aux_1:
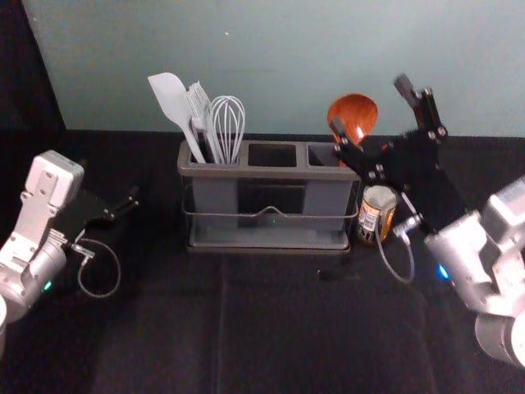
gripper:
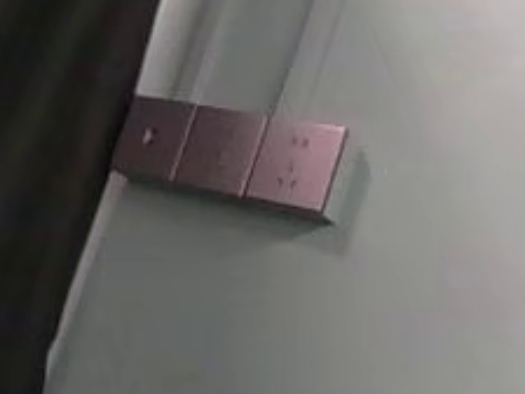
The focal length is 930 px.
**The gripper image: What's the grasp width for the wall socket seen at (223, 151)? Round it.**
9 centimeters

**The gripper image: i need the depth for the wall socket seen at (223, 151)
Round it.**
91 centimeters

